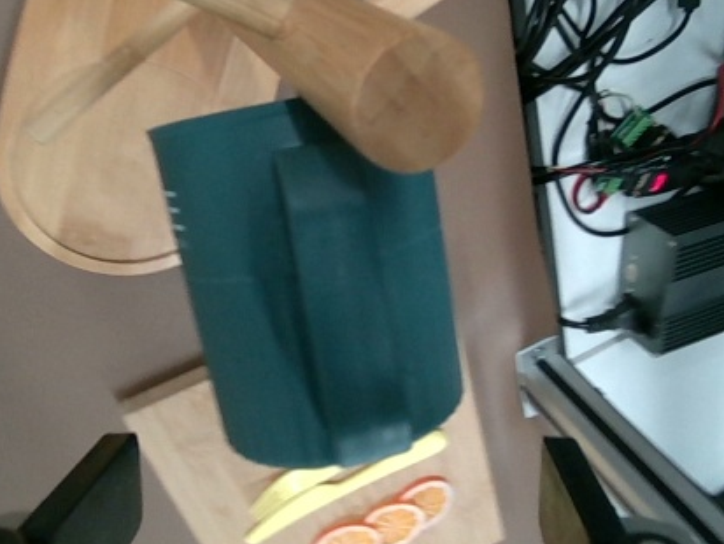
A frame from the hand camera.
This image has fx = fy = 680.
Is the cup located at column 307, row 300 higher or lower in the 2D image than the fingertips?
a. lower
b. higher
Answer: b
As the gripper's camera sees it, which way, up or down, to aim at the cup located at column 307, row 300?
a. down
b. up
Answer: b
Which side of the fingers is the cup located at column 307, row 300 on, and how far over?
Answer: 0.4 centimeters left
